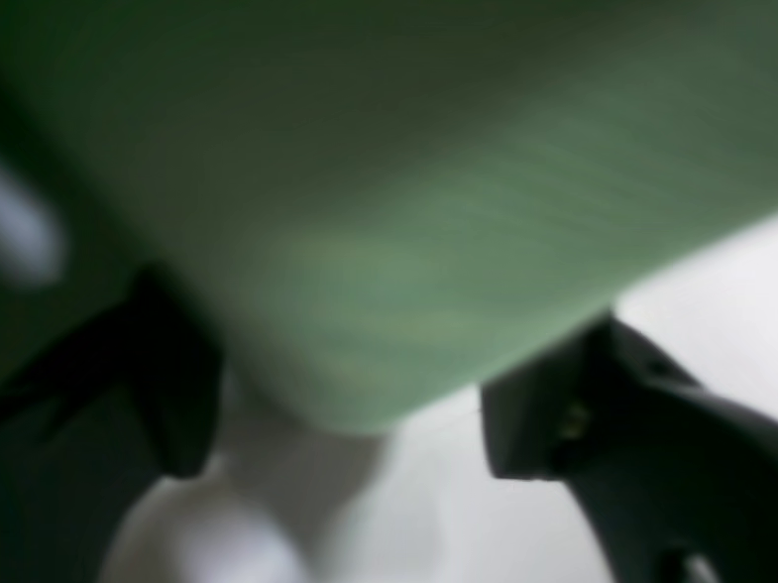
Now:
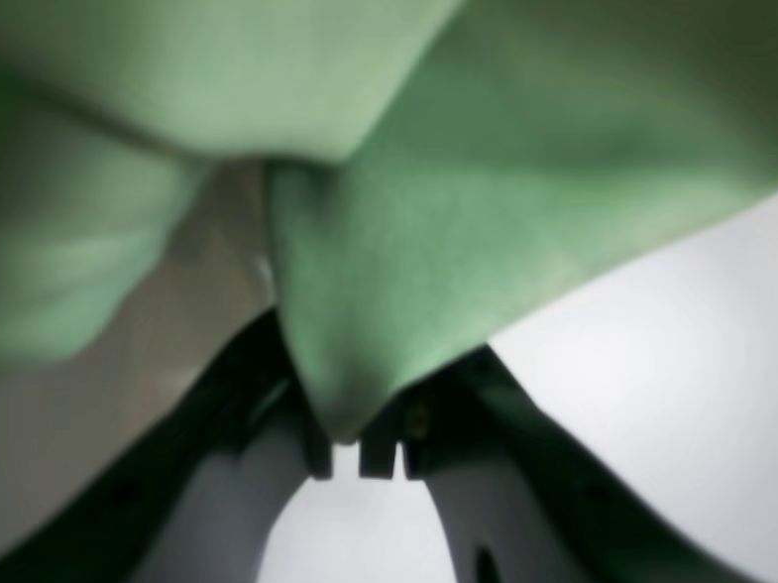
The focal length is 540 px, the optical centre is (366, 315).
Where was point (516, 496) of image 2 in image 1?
on the gripper
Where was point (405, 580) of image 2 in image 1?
out of view
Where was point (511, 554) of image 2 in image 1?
on the gripper
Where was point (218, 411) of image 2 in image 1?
on the gripper
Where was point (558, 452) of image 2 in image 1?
on the gripper
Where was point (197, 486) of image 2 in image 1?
on the gripper
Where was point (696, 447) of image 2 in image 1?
out of view
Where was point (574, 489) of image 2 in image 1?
on the gripper
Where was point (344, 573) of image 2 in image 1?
out of view
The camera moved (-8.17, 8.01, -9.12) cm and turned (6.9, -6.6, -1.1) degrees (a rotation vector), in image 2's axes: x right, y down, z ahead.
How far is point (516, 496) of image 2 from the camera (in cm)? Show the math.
In image 1: it moves with the camera, so can't triangulate
Depth by eye ≈ 6.6 cm
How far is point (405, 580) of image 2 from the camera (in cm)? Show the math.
In image 1: out of view, so can't triangulate
Depth by eye ≈ 14.8 cm
